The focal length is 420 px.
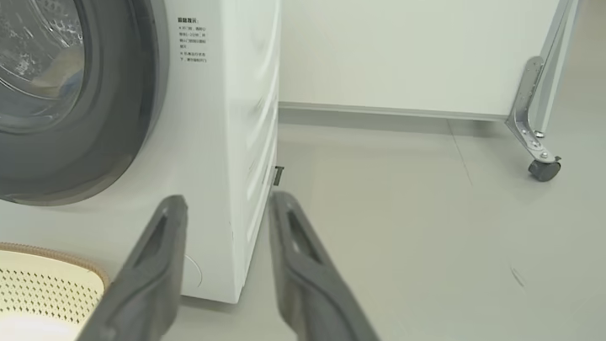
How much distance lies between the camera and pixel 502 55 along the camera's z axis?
106.4cm

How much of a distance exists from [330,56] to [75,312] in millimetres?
800

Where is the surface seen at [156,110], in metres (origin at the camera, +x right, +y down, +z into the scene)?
(-0.159, -0.066, 0.438)

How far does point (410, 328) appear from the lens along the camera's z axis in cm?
68.2

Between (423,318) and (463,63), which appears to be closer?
(423,318)

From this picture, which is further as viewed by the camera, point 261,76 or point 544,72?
point 544,72

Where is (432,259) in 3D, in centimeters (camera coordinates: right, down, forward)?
(22.7, 15.9, 80.8)

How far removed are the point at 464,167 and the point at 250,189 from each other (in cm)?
63.9

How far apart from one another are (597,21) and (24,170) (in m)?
2.564

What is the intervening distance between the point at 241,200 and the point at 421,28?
69.2 centimetres

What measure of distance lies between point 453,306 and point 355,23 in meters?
0.647

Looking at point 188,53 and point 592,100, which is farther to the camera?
point 592,100

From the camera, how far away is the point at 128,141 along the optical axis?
43.7cm

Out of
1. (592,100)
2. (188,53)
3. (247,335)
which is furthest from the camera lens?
(592,100)

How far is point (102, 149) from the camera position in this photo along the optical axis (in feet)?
1.480

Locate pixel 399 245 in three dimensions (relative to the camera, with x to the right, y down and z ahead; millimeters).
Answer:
(176, 139, 831)

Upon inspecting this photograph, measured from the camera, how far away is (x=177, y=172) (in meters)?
0.509

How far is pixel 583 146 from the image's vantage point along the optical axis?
1.178m

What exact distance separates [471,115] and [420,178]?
26.3cm

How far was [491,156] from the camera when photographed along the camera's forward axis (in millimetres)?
1116

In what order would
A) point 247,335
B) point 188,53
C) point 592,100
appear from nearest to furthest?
point 188,53 < point 247,335 < point 592,100

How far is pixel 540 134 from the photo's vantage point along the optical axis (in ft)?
3.721

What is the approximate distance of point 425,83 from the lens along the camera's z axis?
1.101 m
